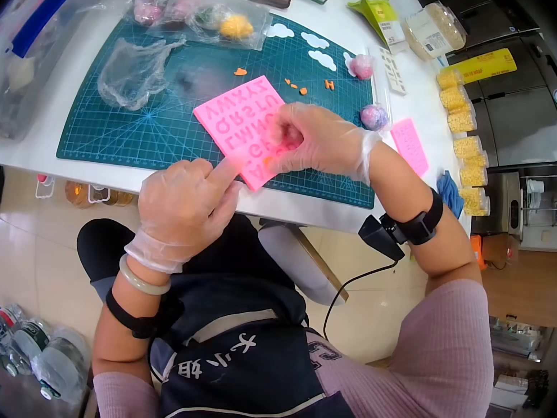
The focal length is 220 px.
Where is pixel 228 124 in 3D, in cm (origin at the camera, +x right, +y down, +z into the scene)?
(-5.5, -9.5, 23.1)

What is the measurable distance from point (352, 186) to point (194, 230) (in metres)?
0.231

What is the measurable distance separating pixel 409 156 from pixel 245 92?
34.2 cm

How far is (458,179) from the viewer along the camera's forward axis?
1.813 ft

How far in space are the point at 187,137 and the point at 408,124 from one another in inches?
16.80

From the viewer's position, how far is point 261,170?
243 mm

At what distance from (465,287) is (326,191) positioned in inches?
8.64

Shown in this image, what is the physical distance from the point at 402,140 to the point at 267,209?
32.3cm

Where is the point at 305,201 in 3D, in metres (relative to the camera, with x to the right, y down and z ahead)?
(0.034, -0.009, 0.280)

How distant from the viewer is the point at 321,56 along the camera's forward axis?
0.301 metres

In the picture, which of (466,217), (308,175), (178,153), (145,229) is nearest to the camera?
(145,229)

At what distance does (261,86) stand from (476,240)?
1843 millimetres

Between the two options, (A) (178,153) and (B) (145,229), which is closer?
(B) (145,229)

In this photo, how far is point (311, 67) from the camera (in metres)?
0.291

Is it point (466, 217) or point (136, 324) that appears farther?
point (466, 217)

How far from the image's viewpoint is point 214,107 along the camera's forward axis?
0.742 feet

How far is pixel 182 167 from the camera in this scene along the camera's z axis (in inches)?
7.13

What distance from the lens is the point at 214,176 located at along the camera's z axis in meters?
0.190

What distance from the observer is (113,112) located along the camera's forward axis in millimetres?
181

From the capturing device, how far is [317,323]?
1.034 m

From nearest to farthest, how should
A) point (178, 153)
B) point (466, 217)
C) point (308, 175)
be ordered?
point (178, 153) → point (308, 175) → point (466, 217)

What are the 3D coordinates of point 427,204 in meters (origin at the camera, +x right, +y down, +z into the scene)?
(0.159, -0.006, 0.196)
